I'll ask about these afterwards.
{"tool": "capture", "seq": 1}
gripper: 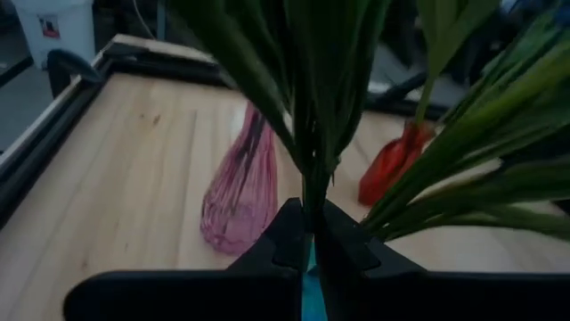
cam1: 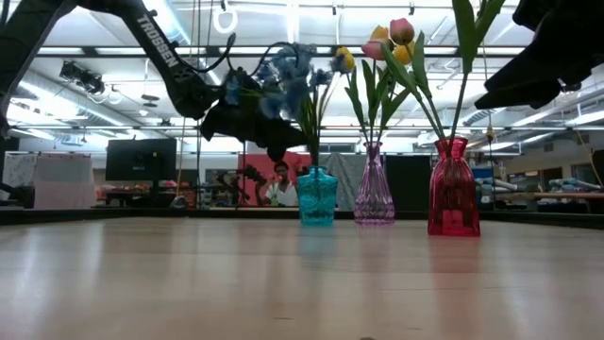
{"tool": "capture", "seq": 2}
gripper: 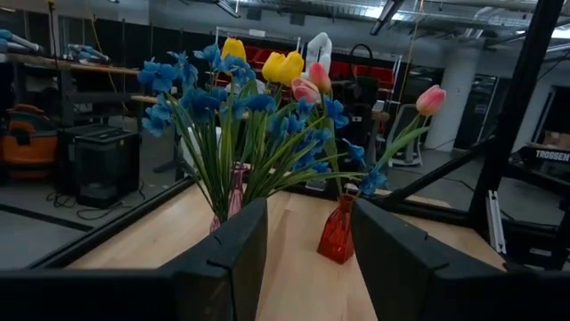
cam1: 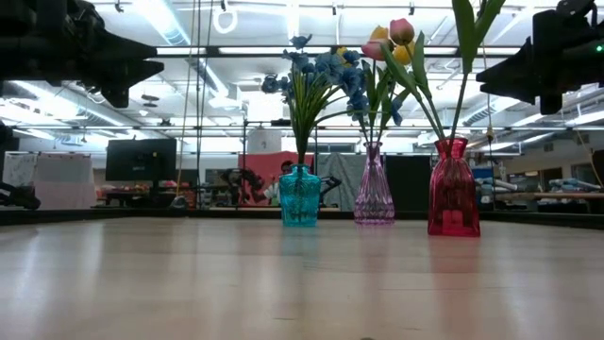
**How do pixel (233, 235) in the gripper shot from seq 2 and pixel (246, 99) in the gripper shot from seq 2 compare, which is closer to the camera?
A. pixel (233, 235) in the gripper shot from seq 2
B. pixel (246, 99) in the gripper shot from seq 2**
A.

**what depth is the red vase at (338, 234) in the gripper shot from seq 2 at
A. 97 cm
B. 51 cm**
B.

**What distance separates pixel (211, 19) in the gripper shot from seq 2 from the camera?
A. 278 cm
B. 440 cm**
B.

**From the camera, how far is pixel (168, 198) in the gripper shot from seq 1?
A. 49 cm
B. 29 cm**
B.

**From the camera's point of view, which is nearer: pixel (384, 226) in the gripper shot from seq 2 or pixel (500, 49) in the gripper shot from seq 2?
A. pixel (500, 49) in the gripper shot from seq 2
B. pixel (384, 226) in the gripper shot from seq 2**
B.

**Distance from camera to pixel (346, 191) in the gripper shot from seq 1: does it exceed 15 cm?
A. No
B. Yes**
B.

